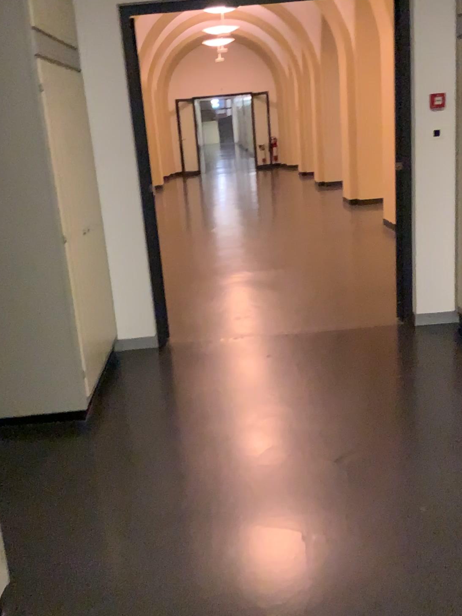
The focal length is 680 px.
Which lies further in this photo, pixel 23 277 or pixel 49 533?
pixel 23 277

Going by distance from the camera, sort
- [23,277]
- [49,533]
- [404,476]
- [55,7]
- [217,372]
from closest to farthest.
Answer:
[49,533] < [404,476] < [23,277] < [55,7] < [217,372]

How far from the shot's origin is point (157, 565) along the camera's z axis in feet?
7.77

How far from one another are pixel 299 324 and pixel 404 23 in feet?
6.88

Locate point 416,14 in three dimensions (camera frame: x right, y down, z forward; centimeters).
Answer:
(116, -183, 417)

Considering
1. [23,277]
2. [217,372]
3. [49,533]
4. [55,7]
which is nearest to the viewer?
[49,533]

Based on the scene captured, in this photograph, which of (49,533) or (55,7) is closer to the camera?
(49,533)

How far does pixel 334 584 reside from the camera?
221 cm

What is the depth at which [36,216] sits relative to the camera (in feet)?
10.6

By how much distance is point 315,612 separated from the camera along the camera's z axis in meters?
2.10

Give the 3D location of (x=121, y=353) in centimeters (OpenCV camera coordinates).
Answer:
(-74, 31, 458)

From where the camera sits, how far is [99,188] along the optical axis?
4.26 meters

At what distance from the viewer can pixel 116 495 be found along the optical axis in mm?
2831

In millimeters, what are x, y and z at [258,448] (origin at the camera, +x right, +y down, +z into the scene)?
(127, 648, 3142)

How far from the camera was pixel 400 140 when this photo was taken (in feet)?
14.6

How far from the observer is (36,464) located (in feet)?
10.3

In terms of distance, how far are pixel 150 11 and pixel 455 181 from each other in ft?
7.06

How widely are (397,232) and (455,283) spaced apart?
1.78 ft

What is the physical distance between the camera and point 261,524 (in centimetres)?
256

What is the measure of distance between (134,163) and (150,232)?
48 cm

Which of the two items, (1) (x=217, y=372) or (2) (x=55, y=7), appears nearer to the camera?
(2) (x=55, y=7)

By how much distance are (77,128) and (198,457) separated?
7.20ft

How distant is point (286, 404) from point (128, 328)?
1.47 meters
